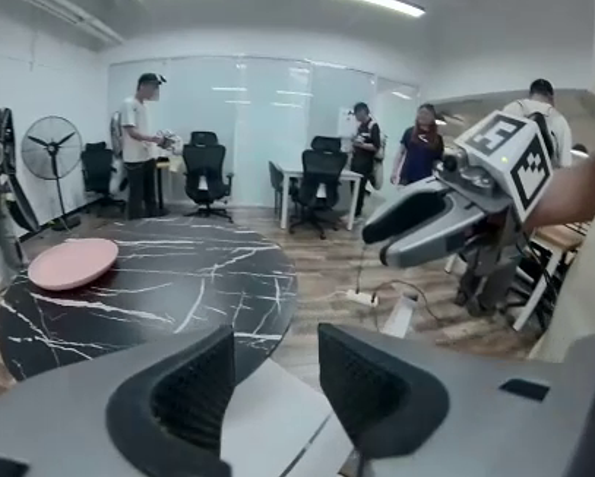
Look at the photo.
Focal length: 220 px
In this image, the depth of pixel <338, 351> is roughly 0.099 metres.
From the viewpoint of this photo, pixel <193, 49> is 2.277 metres away.
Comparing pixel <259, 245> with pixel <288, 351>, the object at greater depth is pixel <288, 351>.
